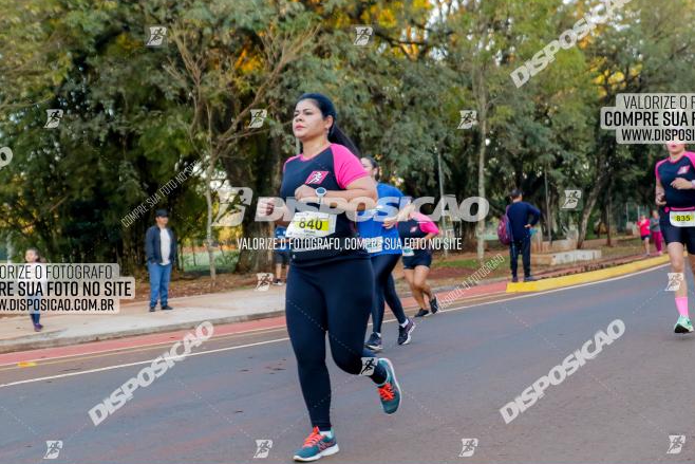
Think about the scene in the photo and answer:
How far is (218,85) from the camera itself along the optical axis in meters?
21.2

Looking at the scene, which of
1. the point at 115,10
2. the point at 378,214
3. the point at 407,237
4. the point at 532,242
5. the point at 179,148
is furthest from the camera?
the point at 532,242

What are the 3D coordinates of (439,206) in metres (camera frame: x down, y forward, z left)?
(-1.02, 34.19, -3.71)

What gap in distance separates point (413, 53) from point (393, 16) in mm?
2940

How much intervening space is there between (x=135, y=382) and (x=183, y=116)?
15.4 meters

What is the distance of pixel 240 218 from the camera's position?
108 feet

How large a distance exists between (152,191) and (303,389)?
2524 cm

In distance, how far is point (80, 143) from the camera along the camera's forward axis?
26.3 m

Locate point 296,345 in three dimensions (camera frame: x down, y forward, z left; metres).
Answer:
(0.67, 5.04, 0.30)

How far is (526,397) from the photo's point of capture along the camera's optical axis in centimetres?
640

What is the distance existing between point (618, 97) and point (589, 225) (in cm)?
2434

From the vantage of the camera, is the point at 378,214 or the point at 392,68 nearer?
the point at 378,214

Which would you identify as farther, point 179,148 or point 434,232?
point 179,148

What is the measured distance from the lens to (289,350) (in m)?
9.96

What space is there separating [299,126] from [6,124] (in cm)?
1954

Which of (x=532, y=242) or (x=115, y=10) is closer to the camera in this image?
(x=115, y=10)

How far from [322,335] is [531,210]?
1421 centimetres

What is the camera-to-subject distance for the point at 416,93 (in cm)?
2551

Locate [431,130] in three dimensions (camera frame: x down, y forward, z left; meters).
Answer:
(-3.12, 26.24, -2.59)

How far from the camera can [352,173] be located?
4.94 m

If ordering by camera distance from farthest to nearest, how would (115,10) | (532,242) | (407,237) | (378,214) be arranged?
(532,242) > (115,10) > (407,237) > (378,214)

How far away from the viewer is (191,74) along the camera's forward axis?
2100 centimetres

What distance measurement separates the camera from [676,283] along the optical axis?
9.14 metres
